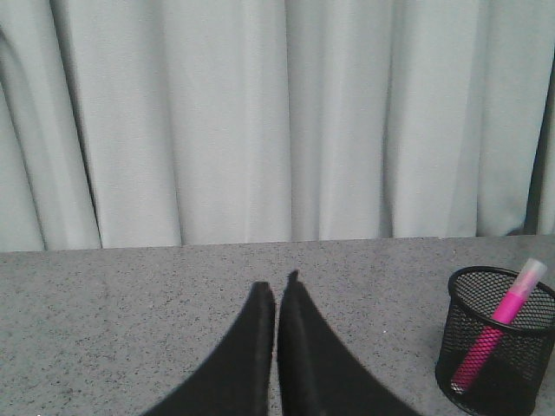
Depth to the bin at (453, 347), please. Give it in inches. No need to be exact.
14
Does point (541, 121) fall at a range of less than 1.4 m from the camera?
Yes.
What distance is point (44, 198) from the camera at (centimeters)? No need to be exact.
56
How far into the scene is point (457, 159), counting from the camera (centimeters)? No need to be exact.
59
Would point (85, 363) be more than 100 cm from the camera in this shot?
No.
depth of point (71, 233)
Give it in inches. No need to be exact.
23
